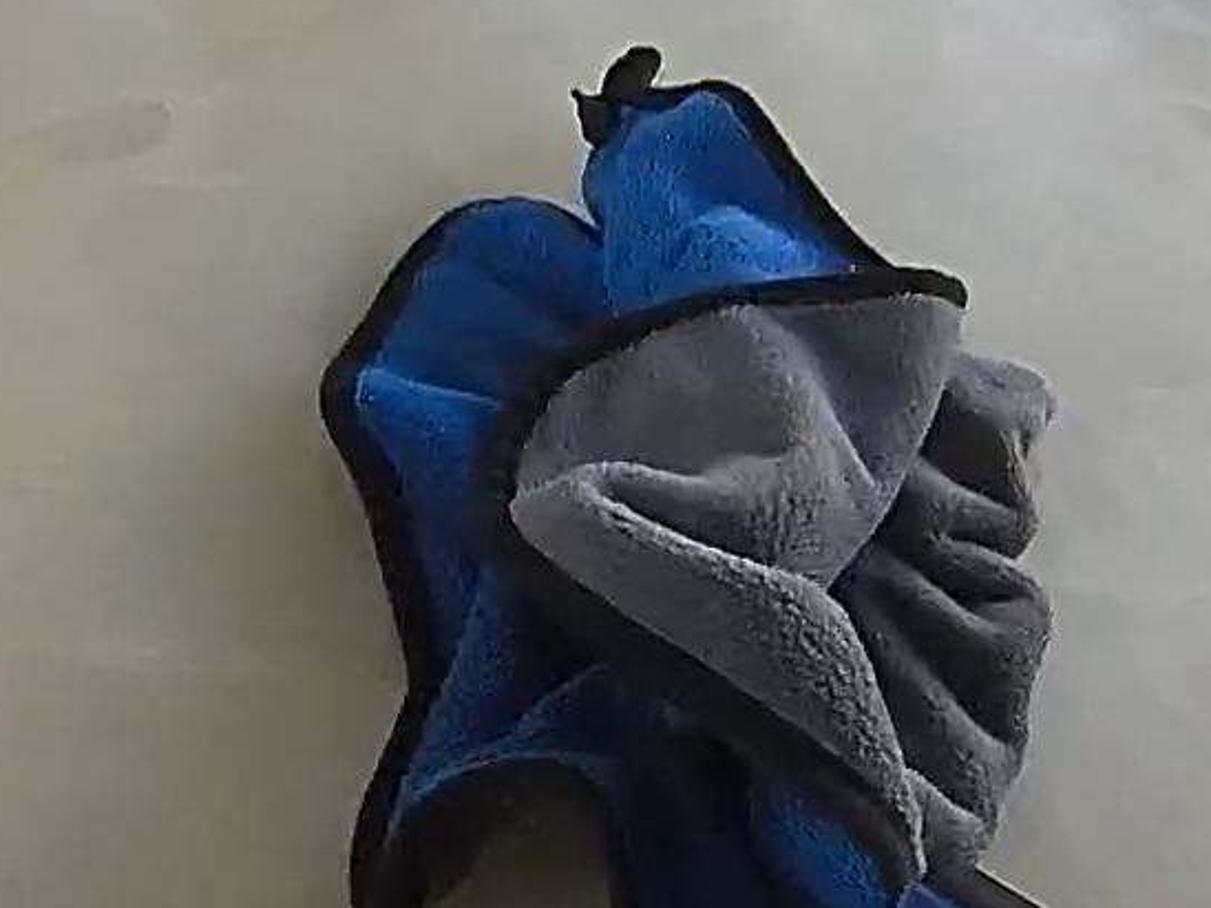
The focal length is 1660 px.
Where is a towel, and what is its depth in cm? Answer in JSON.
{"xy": [699, 500], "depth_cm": 29.3}
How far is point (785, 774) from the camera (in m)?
0.253
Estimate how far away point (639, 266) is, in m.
0.388
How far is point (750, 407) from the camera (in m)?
0.320
